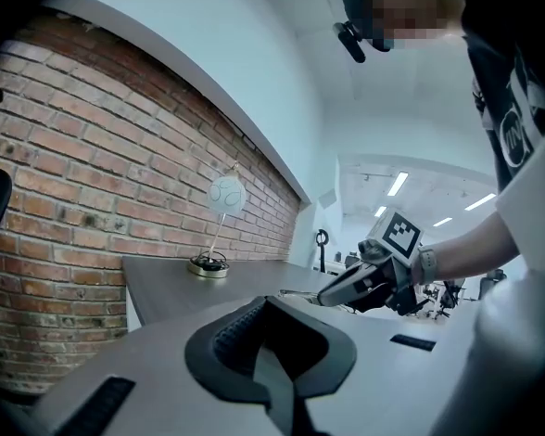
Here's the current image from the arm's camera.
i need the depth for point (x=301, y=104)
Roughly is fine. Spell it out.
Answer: Forty-three inches.
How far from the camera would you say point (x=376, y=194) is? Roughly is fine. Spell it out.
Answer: One hundred sixty inches.
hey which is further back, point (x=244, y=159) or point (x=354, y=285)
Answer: Point (x=244, y=159).
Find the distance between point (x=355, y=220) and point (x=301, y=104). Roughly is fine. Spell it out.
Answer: Two hundred thirty-four inches.
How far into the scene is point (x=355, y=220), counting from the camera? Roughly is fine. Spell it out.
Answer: Two hundred twenty-nine inches.
